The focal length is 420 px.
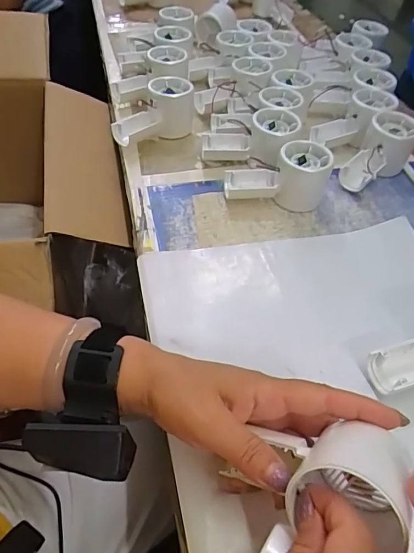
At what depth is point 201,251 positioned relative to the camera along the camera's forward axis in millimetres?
426

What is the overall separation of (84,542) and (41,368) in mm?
252

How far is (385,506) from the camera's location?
247 millimetres

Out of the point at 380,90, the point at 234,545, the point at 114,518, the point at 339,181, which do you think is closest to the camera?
the point at 234,545

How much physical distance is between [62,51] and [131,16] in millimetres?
399

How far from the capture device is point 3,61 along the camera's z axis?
716 millimetres

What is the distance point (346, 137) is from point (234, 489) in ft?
1.471

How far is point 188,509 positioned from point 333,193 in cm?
37.3

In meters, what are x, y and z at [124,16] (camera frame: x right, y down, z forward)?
(-0.162, -0.511, 0.837)

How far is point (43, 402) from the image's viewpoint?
30.0cm

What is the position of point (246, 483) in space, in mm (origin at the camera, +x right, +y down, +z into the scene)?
(25, 131, 269)

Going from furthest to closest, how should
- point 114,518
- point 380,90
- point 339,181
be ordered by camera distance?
1. point 380,90
2. point 339,181
3. point 114,518

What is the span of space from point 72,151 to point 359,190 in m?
0.443

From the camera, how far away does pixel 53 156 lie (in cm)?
68.0

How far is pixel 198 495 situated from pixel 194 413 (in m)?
0.077

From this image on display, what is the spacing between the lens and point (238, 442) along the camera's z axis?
0.240 m

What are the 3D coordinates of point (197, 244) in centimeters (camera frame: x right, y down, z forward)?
(-1.0, -3.2, 43.3)

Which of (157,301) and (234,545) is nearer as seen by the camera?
(234,545)

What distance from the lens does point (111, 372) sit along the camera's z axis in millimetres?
279

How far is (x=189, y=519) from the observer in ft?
0.901

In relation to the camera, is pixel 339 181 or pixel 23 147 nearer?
pixel 339 181

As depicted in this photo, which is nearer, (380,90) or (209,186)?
(209,186)

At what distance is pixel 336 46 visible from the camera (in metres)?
0.664
